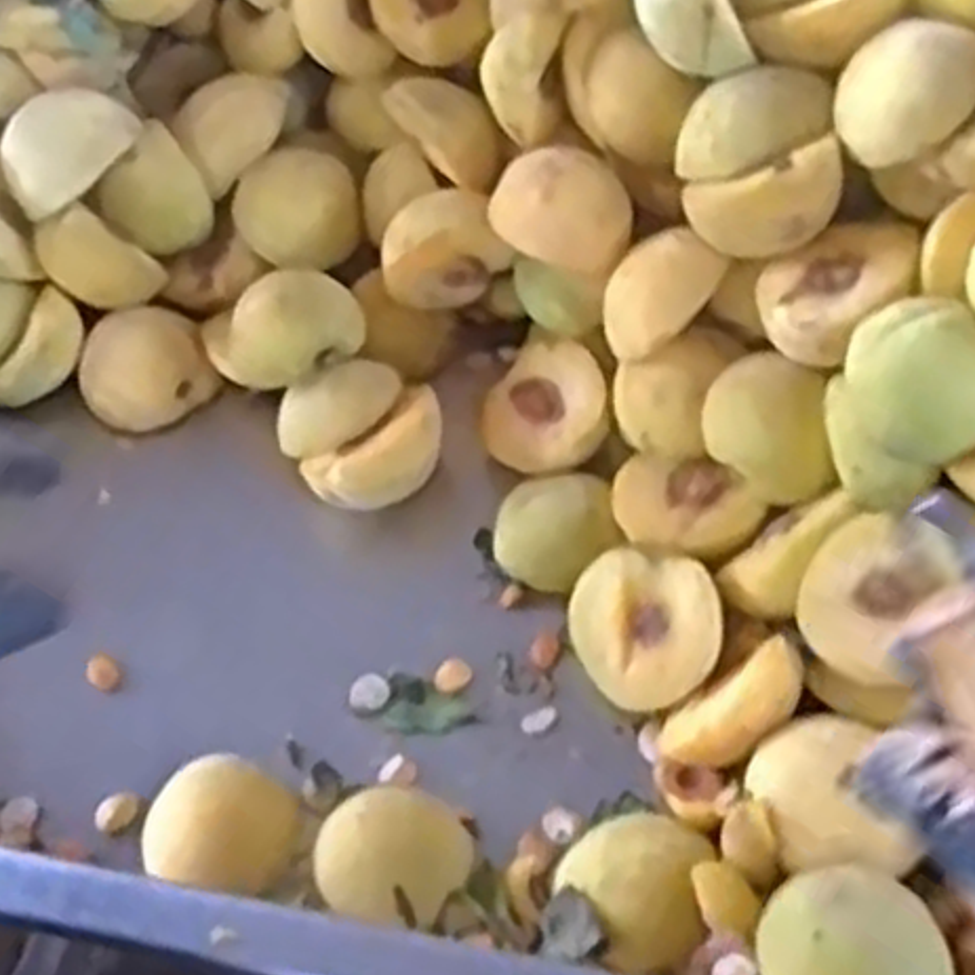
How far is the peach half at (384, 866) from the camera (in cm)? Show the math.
Edge pixels: (312, 855), (477, 855)
True size ~ 5.9 cm
Size in pixels = 477 - 312 = 165 px
Focal length ~ 1420 px
Depth = focal length * true size / size in pixels = 1420 * 5.9 / 165 = 50.8 cm
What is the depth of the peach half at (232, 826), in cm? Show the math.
Edge pixels: (142, 826), (304, 826)
True size ~ 5.9 cm
Size in pixels = 304 - 142 = 162 px
Depth = focal length * true size / size in pixels = 1420 * 5.9 / 162 = 51.7 cm
